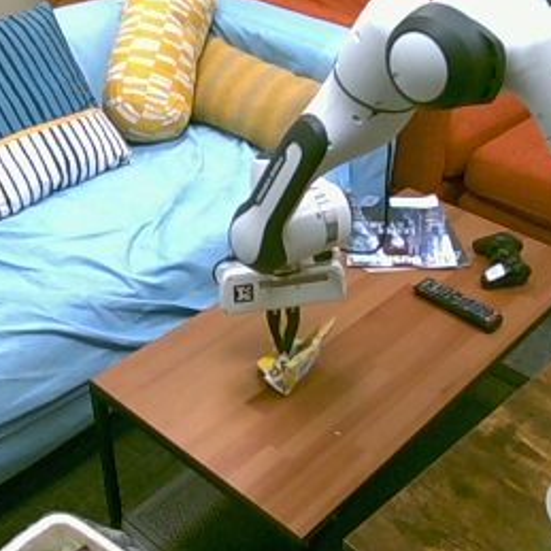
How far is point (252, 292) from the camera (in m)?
1.301
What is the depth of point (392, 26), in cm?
90.6
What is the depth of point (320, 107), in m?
1.003
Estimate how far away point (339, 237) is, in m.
1.170
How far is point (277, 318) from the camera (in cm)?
133.8
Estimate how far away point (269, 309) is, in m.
1.328
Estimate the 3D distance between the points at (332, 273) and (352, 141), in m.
0.344
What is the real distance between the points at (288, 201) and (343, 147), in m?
0.101
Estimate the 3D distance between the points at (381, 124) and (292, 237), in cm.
20.1
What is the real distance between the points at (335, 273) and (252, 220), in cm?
24.3
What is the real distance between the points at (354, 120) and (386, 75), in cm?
6.8
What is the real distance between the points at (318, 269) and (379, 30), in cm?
45.1
